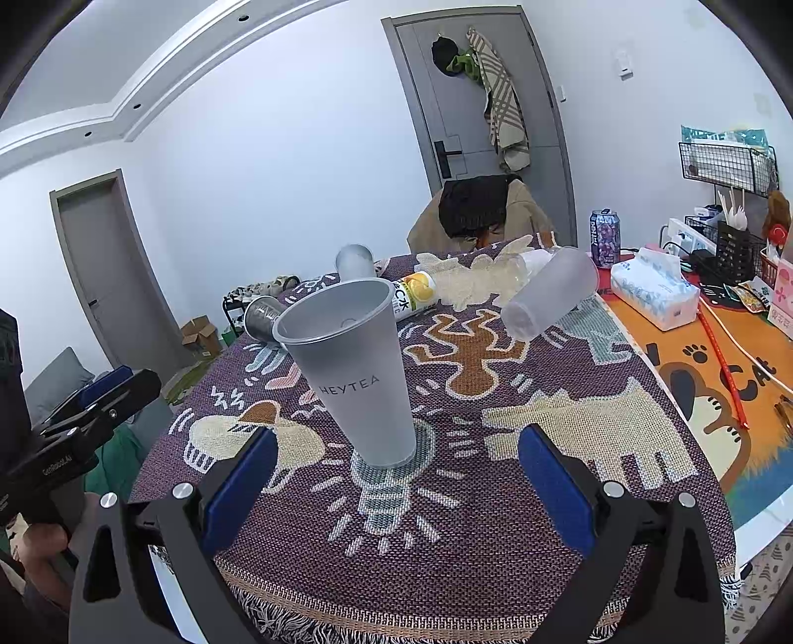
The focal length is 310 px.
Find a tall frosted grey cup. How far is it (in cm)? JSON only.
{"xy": [340, 334], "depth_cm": 16.8}
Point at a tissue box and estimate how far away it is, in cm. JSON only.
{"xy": [651, 283], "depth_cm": 31.1}
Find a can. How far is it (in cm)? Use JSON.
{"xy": [604, 222], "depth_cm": 44.3}
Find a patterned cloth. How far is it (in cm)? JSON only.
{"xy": [441, 546], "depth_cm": 18.0}
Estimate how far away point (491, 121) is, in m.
1.323
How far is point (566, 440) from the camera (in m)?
0.221
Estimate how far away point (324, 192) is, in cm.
175.8
